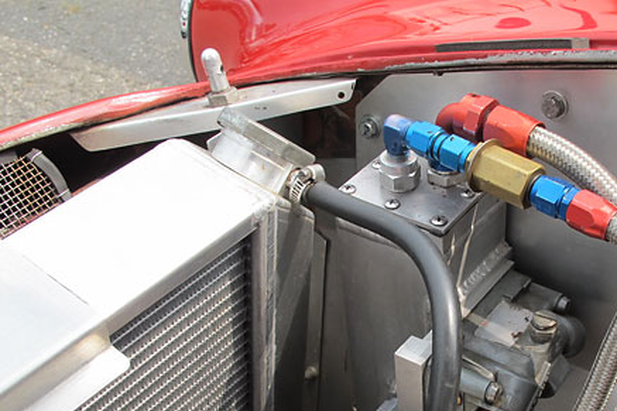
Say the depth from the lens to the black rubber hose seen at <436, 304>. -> 66.3 centimeters.
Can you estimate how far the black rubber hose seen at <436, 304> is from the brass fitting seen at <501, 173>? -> 10.4 centimeters.
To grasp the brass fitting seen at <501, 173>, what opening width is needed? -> 2.8 centimeters.
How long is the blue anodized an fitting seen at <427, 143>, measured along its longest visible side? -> 5.5 centimeters.
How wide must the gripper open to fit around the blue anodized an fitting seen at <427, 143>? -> 2.1 centimeters.
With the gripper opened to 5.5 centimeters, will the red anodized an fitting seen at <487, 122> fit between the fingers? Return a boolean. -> True
